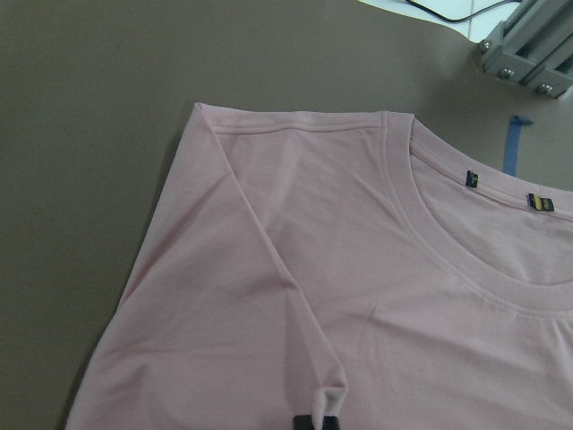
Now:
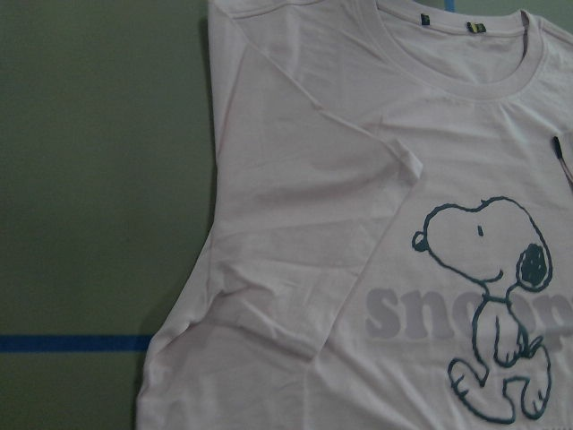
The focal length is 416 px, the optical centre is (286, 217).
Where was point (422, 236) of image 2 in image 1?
out of view
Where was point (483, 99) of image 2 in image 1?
[532, 308]
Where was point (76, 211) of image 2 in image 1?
out of view
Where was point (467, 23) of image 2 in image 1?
[529, 195]
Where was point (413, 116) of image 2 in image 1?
[422, 313]
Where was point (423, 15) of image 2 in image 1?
[469, 173]
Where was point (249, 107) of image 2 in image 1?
[194, 253]
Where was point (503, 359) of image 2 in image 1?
out of view
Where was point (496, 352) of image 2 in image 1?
out of view
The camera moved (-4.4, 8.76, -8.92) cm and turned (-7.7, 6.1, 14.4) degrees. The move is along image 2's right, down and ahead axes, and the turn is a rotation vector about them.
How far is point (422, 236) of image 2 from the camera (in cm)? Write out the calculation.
In image 1: out of view, so can't triangulate
Depth by eye ≈ 31.6 cm
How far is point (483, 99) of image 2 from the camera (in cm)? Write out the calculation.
In image 1: (532, 308)
Lens distortion: small
Without the rotation = (532, 308) rotated by (7.7, -6.1, -14.4) degrees = (481, 194)
Disparity in y = 194 - 99 = 95 px
Pixels from centre = 194 - 217 = -23 px
Depth = (focal length * move down - pixels from centre * move ahead) / disparity = (416 * 8.76 - (-23) * (-8.92)) / 95 = (3644.16 - 205.16) / 95 = 3439 / 95 = 36.2 cm
